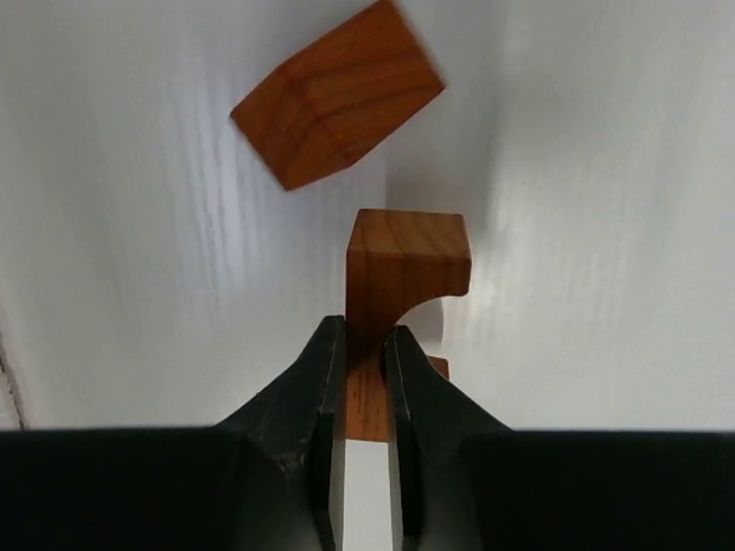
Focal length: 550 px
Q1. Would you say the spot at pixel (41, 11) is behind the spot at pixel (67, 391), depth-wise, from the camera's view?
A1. No.

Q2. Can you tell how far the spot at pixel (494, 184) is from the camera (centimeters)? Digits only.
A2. 16.2

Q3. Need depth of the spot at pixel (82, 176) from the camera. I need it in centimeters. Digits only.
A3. 17.4

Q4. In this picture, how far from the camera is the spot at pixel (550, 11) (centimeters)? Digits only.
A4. 14.1

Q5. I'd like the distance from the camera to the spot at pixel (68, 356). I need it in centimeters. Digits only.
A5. 20.6

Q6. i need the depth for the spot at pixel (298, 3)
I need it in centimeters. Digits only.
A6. 14.6

